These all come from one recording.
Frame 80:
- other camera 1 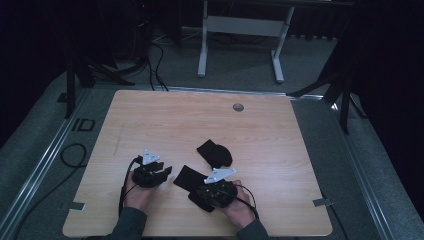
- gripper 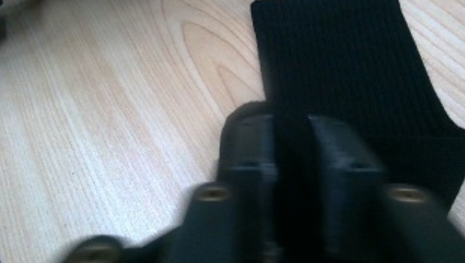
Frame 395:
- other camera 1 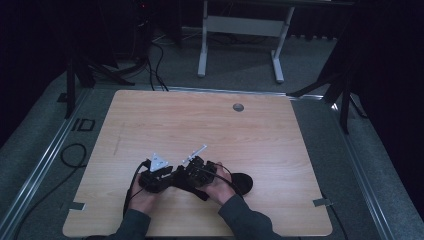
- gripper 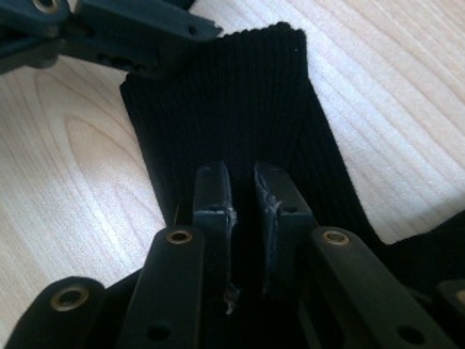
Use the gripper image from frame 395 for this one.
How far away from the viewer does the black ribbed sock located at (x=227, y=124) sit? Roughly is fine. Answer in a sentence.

The range from the camera to the black ribbed sock located at (x=227, y=124) is 4 inches.

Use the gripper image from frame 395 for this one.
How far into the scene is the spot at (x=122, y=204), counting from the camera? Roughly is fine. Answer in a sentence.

Along the camera's viewing axis, the spot at (x=122, y=204) is 5 inches out.

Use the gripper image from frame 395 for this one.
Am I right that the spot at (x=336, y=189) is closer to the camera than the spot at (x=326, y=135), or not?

yes

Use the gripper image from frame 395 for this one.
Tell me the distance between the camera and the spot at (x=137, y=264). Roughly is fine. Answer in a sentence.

Relative to the camera, the spot at (x=137, y=264) sits at a depth of 5 inches.

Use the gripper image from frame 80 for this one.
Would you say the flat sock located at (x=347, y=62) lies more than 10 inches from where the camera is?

no

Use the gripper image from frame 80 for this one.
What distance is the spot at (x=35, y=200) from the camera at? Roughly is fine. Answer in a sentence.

The distance between the lens and the spot at (x=35, y=200) is 6 inches.

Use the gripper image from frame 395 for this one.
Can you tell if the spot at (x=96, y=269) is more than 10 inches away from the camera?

no

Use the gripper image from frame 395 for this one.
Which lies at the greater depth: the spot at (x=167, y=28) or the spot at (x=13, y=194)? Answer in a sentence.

In terms of distance to the camera, between the spot at (x=167, y=28) and the spot at (x=13, y=194) the larger belongs to the spot at (x=13, y=194).

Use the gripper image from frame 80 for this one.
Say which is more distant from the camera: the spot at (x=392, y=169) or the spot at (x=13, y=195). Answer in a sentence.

For the spot at (x=392, y=169) versus the spot at (x=13, y=195), the deeper object is the spot at (x=13, y=195).

